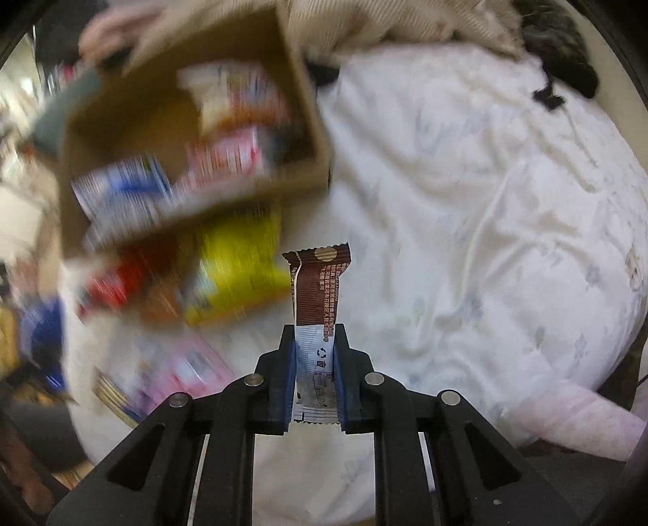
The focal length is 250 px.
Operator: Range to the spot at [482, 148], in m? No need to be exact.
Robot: 0.19 metres
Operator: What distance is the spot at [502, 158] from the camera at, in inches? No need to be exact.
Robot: 7 inches
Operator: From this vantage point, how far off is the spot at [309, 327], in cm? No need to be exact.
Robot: 11 centimetres
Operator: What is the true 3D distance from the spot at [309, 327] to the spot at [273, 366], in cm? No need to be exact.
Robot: 3 centimetres
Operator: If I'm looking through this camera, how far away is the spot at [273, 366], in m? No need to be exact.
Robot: 0.09 metres
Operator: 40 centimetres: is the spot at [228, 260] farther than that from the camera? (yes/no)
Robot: No
